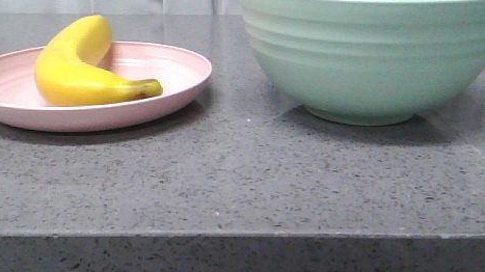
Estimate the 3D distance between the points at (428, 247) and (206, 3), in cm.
66.1
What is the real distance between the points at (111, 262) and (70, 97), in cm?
14.1
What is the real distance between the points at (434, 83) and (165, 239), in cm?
19.7
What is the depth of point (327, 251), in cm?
25.3
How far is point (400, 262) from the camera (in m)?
0.256
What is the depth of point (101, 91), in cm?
34.6
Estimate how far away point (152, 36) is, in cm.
84.9
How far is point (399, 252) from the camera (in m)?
0.254
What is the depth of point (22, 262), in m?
0.258
